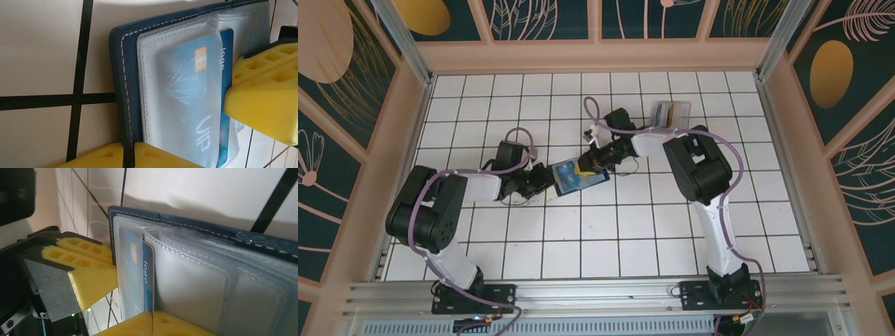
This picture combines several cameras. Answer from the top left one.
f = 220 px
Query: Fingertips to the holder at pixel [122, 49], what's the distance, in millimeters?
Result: ~46mm
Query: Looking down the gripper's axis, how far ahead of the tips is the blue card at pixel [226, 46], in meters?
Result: ~0.046m
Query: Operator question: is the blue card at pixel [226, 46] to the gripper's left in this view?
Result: No
